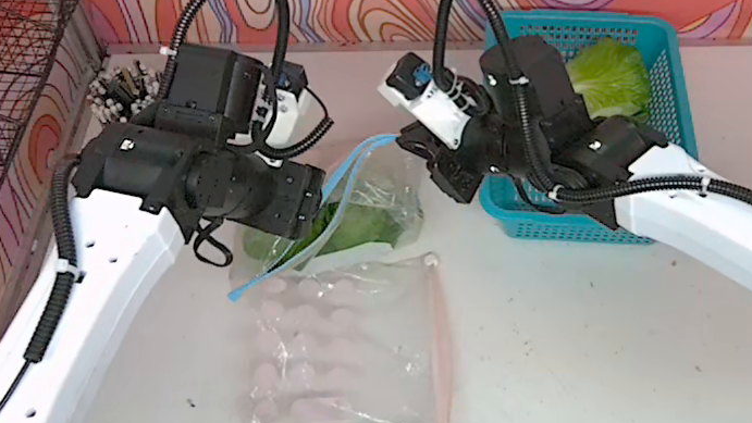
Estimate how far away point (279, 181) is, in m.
0.688
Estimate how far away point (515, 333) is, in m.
0.934
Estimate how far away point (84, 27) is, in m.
1.202
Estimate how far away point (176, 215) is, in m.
0.512
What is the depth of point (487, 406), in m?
0.884
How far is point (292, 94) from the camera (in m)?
0.696
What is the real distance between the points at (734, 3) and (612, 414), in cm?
66.6
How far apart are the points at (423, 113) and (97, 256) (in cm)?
32.7
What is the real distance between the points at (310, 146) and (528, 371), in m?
0.418
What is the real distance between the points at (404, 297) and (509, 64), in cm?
42.0
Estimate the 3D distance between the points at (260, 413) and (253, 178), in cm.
32.3
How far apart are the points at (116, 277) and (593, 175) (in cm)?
34.0
